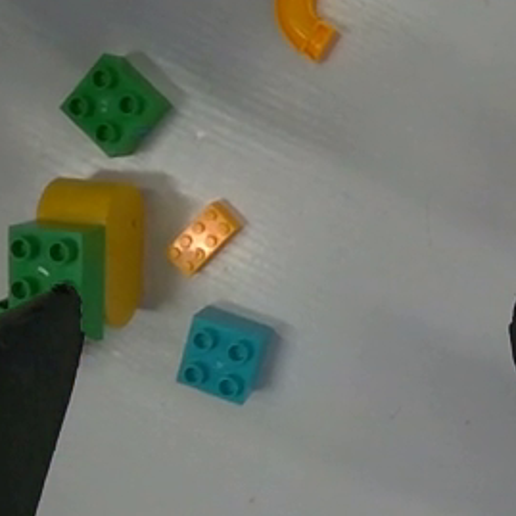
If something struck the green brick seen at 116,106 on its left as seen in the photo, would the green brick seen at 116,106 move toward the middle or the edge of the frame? the middle
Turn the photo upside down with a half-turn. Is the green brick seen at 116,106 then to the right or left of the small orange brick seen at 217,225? right
